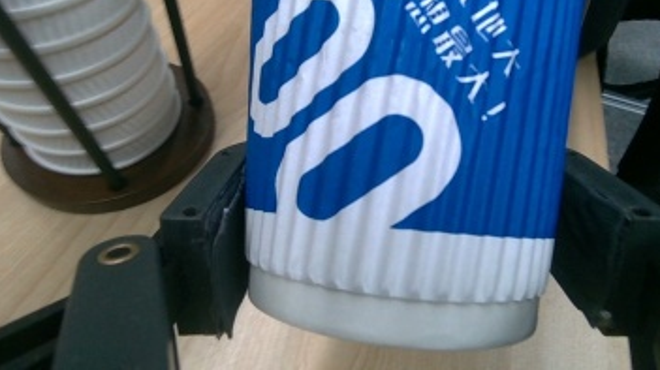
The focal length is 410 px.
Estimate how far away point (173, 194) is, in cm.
21.2
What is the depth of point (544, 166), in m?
0.063
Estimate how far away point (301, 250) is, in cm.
6.3
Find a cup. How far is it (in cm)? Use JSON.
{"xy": [403, 124], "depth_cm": 5.9}
